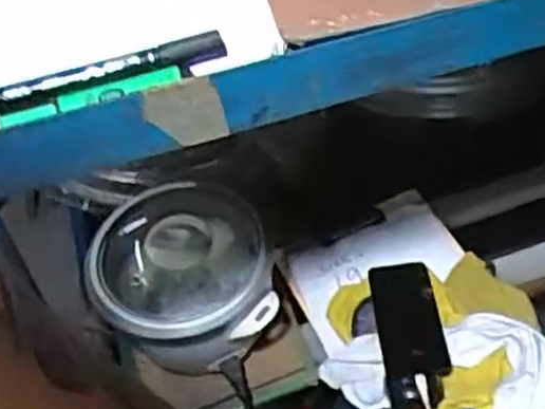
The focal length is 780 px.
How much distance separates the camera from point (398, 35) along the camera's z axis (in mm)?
489

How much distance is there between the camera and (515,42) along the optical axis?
1.727 feet

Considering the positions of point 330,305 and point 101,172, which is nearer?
point 330,305

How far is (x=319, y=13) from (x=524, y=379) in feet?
1.844

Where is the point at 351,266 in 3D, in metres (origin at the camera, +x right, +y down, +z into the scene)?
(0.107, 0.084, 1.055)

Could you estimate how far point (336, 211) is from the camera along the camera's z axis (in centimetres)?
117.1

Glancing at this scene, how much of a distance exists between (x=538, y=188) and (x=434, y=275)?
0.285m

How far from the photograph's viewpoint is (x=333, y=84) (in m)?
0.493

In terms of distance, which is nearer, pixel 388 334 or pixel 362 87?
pixel 362 87

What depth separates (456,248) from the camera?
1059 millimetres

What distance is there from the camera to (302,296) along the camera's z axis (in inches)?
41.71

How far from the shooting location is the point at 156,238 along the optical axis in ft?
2.839

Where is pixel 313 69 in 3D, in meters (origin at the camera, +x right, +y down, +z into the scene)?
(0.025, -0.084, 0.482)

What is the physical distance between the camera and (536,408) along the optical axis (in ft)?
2.845

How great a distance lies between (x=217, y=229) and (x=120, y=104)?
1.690 feet

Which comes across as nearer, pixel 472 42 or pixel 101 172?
pixel 472 42

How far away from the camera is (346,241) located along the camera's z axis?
107.3 centimetres

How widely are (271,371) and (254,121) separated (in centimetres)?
55.5

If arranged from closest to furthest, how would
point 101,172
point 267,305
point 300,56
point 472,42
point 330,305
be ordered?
point 300,56, point 472,42, point 267,305, point 330,305, point 101,172

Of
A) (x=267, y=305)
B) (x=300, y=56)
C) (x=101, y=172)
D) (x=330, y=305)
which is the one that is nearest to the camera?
(x=300, y=56)

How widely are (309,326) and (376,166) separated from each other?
29.19 inches

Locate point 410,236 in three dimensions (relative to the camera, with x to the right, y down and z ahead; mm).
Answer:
(191, 44, 1067)
